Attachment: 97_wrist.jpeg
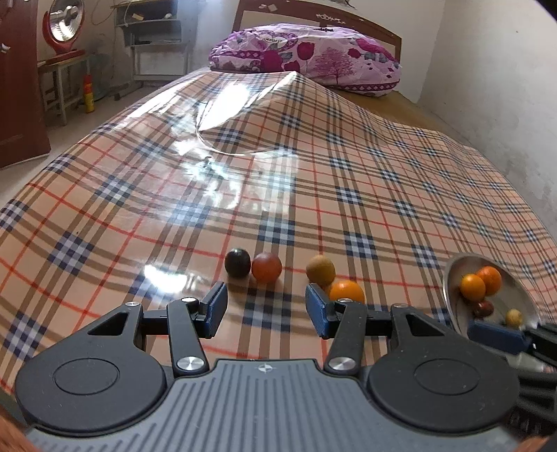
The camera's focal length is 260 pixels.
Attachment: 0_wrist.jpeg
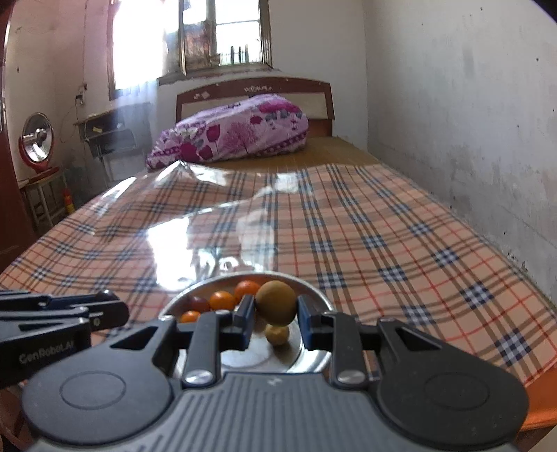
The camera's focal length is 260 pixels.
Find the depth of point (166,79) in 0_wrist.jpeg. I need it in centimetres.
171.0 cm
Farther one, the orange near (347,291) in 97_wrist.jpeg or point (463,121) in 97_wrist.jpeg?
Point (463,121) in 97_wrist.jpeg
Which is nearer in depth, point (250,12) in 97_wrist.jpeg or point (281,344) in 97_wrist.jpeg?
Point (281,344) in 97_wrist.jpeg
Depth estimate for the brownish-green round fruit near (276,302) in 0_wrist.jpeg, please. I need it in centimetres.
13.1 cm
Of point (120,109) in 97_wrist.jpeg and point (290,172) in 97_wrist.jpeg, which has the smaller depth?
Point (290,172) in 97_wrist.jpeg
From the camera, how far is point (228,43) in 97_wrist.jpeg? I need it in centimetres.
93.9 cm
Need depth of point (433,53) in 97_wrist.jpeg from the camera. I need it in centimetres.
143.1 cm
